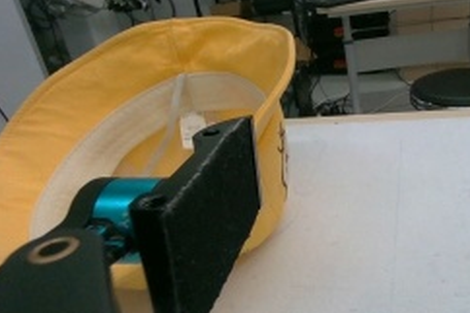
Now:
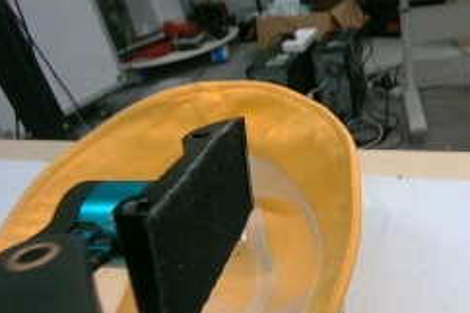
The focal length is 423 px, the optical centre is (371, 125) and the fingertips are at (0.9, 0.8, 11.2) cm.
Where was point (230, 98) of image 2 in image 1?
[198, 29]
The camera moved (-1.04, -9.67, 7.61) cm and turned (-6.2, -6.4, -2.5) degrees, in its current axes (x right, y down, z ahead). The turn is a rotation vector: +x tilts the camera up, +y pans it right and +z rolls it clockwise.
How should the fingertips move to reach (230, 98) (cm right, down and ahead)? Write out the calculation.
Match in image 1: (198, 29)
Lens distortion: small
Without the rotation = (198, 29) rotated by (6.2, 6.4, 2.5) degrees = (252, -22)
Parallax in y = -22 - 98 = -120 px
Pixels from centre = -22 - 125 = -147 px
Depth = (focal length * move down - pixels from centre * move ahead) / parallax = (423 * (-9.67) - (-147) * 7.61) / (-120) = (-4090.41 - (-1118.67)) / (-120) = -2971.74 / (-120) = 24.8 cm
Right of the camera = (x - centre x) * depth / focal length = (230 - 371) * 24.8 / 423 = -8.3 cm
Down from the camera = (y - centre y) * depth / focal length = (98 - 125) * 24.8 / 423 = -1.6 cm
Offset = (right, down, depth) - fingertips = (-8.3, -1.6, 24.8) - (0.9, 0.8, 11.2) = (-9.2, -2.4, 13.6) cm
If I closed now, would that point be between the fingertips? no
